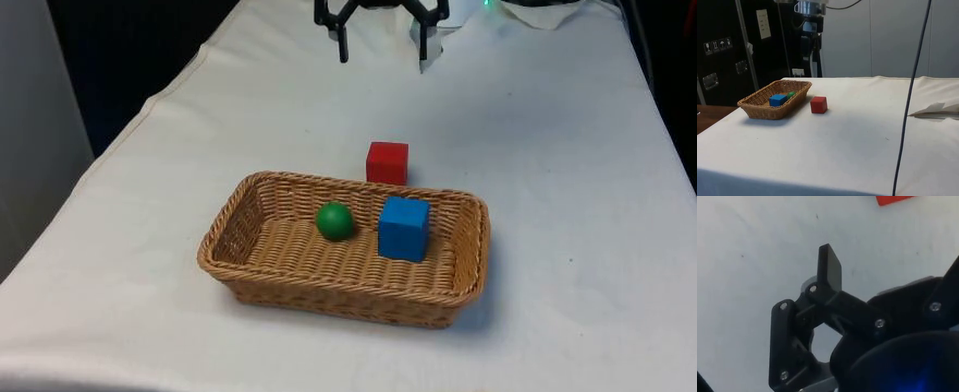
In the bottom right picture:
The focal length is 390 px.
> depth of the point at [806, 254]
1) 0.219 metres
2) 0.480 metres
2
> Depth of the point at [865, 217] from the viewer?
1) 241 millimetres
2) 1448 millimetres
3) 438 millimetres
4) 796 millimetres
3
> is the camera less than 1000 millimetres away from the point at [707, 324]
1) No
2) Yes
2
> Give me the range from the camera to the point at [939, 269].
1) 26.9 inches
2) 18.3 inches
2
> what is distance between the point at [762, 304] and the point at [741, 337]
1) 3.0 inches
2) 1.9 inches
1
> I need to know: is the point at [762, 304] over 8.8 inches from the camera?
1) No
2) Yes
2
